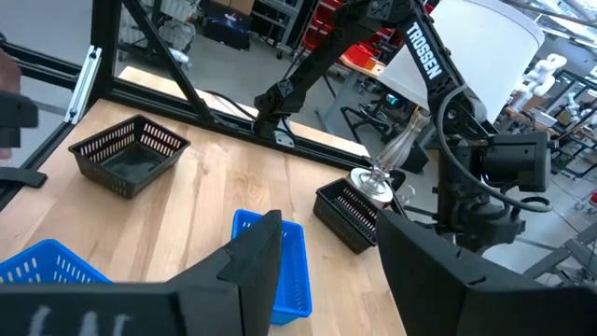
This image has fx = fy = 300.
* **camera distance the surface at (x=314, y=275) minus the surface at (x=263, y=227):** 42.2 cm.
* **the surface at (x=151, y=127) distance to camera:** 55.9 cm.
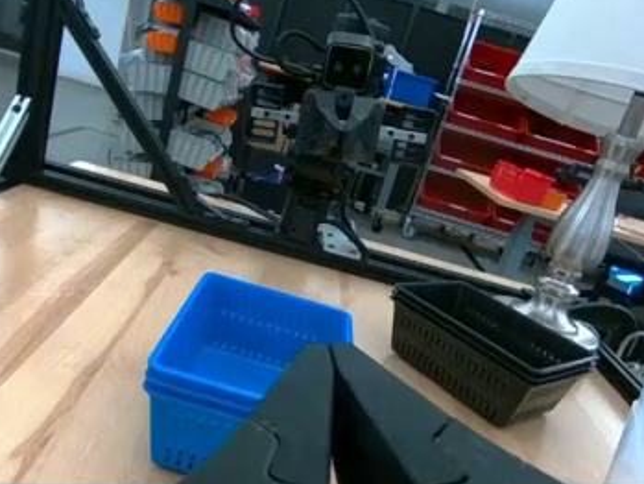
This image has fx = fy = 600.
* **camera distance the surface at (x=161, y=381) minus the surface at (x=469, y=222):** -438.9 cm.
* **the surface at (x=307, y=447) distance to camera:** 6.6 cm.
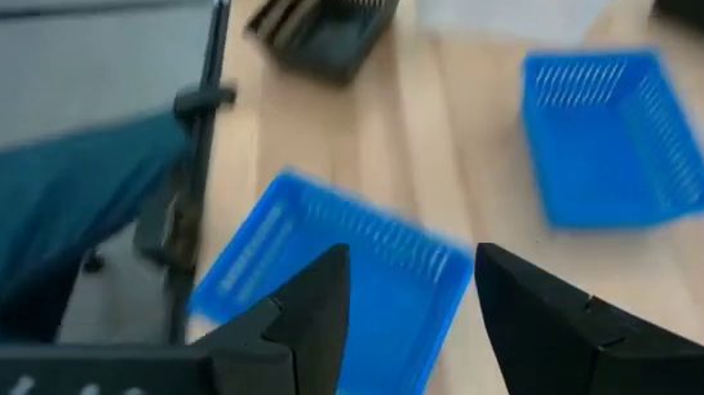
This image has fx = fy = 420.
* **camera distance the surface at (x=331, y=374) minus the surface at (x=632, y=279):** -22.3 cm.
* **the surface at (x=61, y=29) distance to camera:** 118.3 cm.
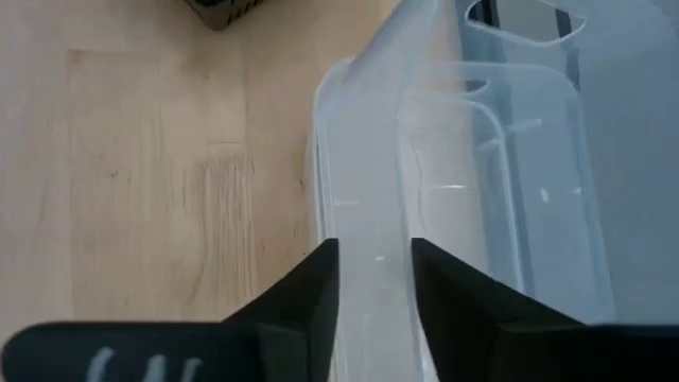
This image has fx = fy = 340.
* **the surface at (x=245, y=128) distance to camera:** 20.3 cm.
